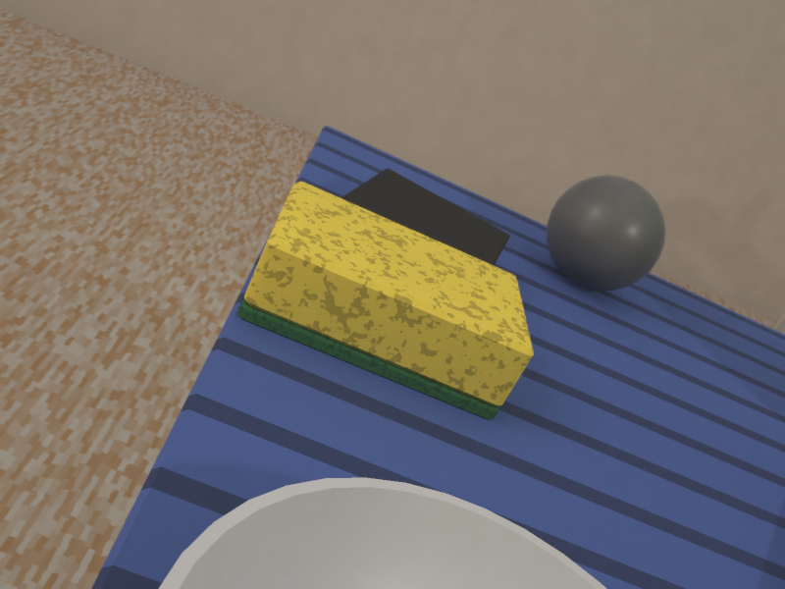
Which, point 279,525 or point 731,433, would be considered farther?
point 731,433

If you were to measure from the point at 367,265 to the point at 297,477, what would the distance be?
0.290 feet

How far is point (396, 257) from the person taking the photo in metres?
0.313

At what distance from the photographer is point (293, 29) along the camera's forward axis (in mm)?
2607

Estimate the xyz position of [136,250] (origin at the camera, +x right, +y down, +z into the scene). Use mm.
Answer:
(-514, -88, 1652)

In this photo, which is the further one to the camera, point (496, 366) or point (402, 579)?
point (496, 366)

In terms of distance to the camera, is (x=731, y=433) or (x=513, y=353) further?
(x=731, y=433)

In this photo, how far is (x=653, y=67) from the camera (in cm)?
276.7

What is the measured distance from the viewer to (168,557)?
0.193 metres

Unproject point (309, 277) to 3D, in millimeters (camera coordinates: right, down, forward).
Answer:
(-29, -6, 284)

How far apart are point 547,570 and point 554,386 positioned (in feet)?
0.548

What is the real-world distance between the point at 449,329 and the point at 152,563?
13.6 cm

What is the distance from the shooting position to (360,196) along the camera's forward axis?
38.1 centimetres

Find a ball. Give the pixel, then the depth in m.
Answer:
(605, 233), 0.443 m

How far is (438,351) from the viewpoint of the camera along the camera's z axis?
29.5cm

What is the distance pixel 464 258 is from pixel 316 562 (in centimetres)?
18.3

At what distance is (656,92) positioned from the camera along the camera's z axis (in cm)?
281.2

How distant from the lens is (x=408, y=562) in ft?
0.637
